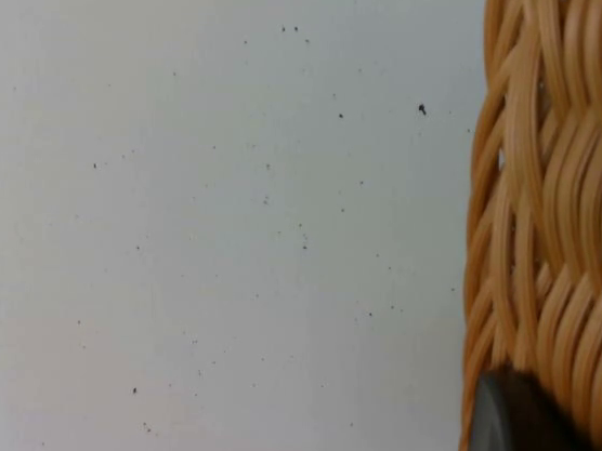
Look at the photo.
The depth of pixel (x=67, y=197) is 8 in.
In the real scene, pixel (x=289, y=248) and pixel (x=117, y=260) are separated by 2 in, point to point.
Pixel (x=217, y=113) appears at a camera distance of 8 in.
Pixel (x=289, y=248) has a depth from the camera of 9 in.
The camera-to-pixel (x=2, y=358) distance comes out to 8 in.
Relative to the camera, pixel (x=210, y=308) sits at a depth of 8 in.
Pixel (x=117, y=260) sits 8 in from the camera.
